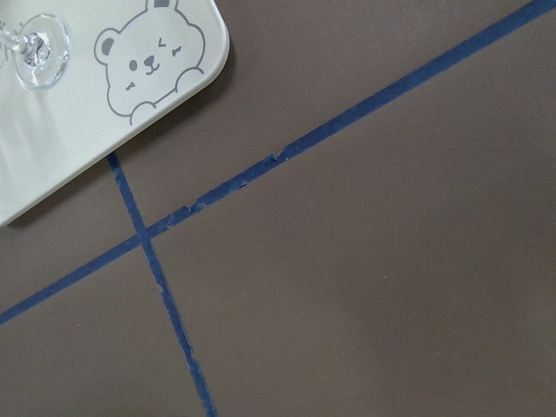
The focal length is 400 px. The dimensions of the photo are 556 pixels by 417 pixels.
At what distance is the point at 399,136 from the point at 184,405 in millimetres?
258

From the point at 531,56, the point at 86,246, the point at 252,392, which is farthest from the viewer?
the point at 86,246

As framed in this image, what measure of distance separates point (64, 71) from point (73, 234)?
148 mm

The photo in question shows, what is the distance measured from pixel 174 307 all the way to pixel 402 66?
0.803 feet

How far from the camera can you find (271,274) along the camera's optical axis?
29.1cm

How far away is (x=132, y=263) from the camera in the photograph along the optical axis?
0.34 metres

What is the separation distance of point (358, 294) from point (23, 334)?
324mm

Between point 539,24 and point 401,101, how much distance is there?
8.6 cm

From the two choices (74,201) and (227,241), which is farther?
(74,201)

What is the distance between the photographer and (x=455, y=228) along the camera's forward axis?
248 millimetres

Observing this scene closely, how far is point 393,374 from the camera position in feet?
0.85

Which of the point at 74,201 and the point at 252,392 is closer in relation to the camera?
the point at 252,392

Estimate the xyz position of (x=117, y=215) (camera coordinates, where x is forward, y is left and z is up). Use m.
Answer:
(0.342, 0.137, -0.007)

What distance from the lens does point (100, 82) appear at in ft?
1.15

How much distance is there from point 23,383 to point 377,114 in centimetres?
40.1

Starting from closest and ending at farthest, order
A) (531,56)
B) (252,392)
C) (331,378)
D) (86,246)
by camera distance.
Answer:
(531,56)
(331,378)
(252,392)
(86,246)

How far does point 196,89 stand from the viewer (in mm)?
305

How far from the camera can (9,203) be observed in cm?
38.5

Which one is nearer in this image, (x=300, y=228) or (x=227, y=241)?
(x=300, y=228)

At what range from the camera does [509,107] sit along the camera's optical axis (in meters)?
0.24

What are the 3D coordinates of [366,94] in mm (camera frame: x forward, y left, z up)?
(269, -58, 76)

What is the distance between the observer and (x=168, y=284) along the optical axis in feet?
1.06

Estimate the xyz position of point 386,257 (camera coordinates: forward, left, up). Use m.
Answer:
(0.262, -0.070, -0.033)
